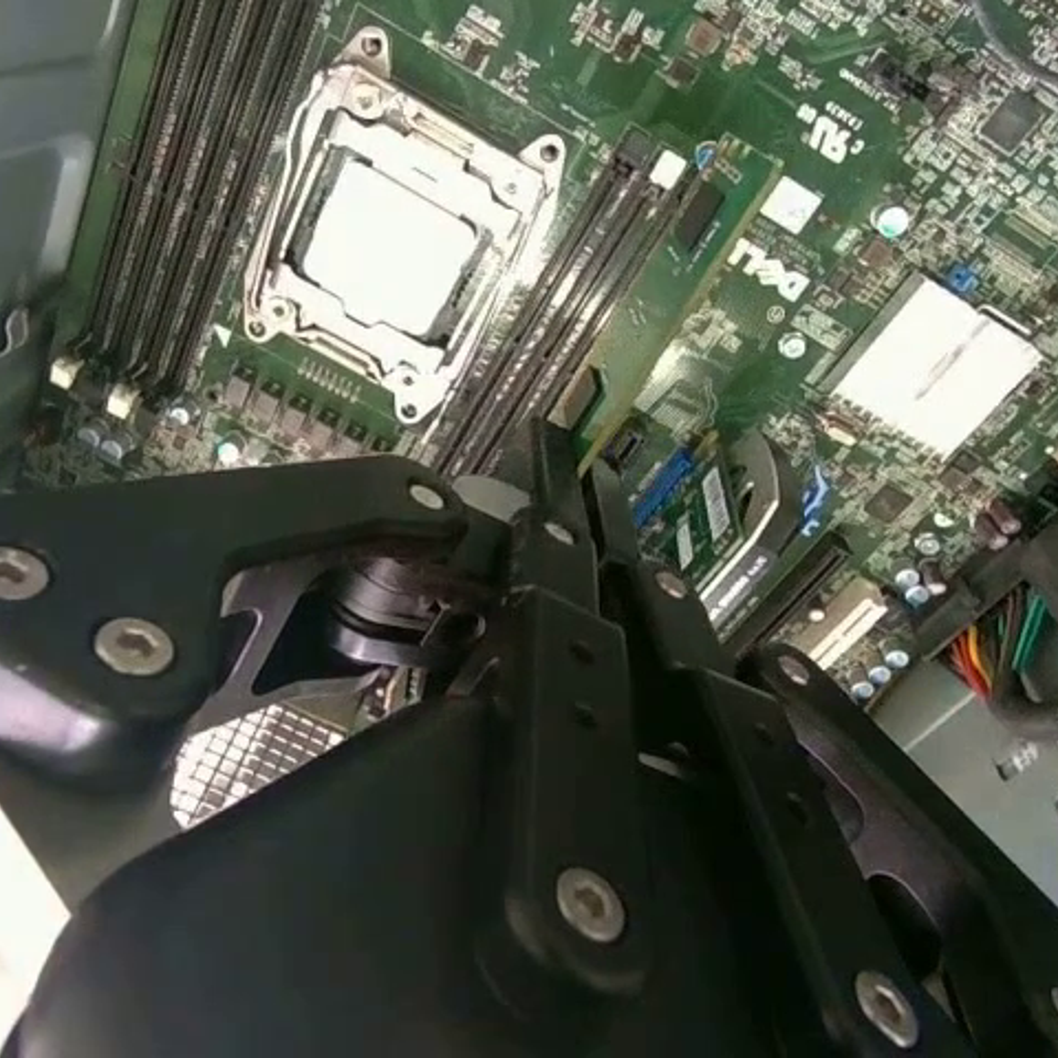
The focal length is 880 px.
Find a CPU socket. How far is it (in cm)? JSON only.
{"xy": [404, 230], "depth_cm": 25.7}
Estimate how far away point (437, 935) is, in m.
0.065
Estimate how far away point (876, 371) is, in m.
0.258
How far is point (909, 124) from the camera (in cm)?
23.2
